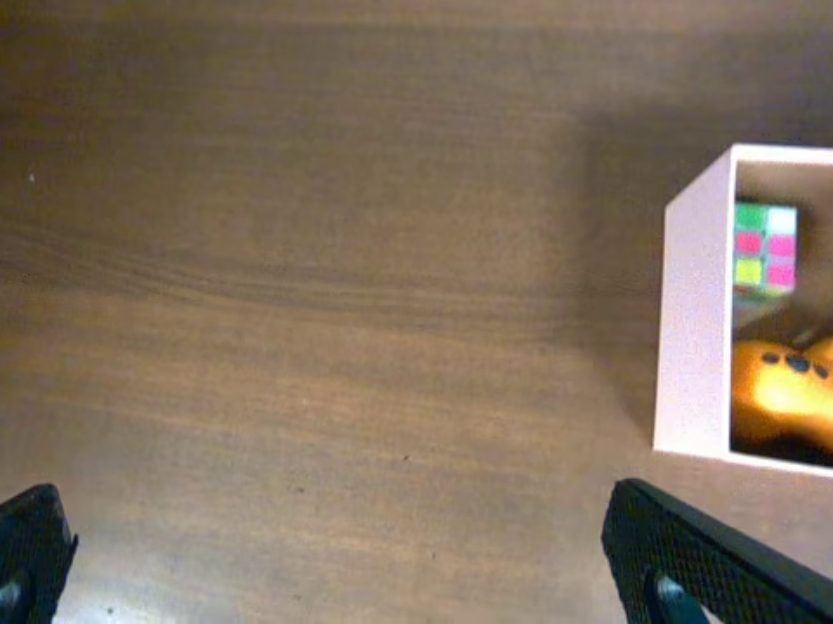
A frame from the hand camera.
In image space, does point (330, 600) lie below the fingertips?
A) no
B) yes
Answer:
B) yes
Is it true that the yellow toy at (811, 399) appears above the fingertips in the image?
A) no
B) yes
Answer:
B) yes
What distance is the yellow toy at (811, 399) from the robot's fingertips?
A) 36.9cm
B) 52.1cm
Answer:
A) 36.9cm
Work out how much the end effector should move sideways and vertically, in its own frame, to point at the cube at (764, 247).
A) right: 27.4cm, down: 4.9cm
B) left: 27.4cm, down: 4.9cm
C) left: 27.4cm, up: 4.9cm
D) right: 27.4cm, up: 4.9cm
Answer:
A) right: 27.4cm, down: 4.9cm
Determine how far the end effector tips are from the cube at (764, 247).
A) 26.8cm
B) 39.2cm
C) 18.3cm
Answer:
B) 39.2cm
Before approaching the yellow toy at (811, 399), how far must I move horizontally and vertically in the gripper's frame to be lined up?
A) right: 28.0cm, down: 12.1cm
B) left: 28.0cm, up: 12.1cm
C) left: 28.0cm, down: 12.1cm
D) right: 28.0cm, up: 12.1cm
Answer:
A) right: 28.0cm, down: 12.1cm
